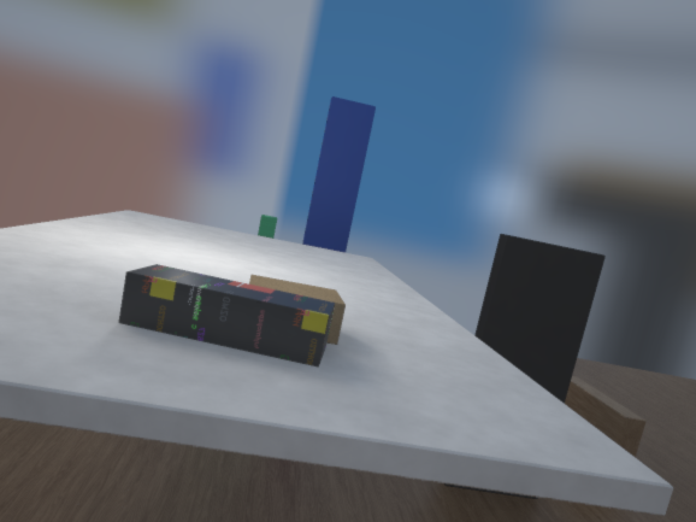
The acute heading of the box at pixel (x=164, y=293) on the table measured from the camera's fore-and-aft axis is 88 deg.
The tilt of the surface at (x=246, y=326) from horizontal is 90 deg.
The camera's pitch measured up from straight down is 84 deg.
